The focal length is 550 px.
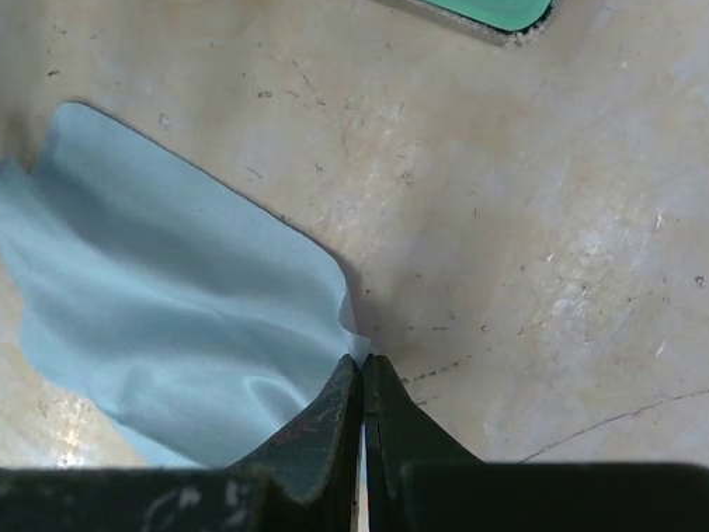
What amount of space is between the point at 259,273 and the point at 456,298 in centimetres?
5.3

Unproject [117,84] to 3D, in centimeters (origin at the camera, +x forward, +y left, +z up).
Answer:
(14.9, 6.2, 4.7)

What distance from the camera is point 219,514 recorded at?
0.032m

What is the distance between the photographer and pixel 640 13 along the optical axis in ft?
0.397

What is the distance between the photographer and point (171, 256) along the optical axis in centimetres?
15.4

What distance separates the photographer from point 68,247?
15.8 centimetres

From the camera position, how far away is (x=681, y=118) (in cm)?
12.4

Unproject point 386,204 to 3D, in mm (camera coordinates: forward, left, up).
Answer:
(142, -8, 16)

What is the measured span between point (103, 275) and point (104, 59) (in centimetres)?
5.8

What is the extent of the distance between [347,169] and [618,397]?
0.093 metres

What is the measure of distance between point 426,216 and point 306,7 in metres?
0.058

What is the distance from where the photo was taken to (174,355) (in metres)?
0.157

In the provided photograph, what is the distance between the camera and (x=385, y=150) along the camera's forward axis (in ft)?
0.456

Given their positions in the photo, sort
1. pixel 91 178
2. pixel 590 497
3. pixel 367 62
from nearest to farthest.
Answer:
pixel 590 497 < pixel 367 62 < pixel 91 178

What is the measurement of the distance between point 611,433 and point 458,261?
6.3 centimetres

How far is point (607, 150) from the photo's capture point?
0.422 ft

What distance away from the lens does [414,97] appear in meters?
0.135

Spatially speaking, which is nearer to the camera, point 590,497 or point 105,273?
point 590,497

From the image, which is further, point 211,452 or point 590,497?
point 211,452

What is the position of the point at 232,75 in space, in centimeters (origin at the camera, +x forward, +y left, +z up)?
(14.2, 3.1, 4.8)

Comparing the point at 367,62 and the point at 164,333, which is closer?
the point at 367,62

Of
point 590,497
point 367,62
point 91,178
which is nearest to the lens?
point 590,497

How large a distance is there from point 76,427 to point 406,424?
13.2 centimetres
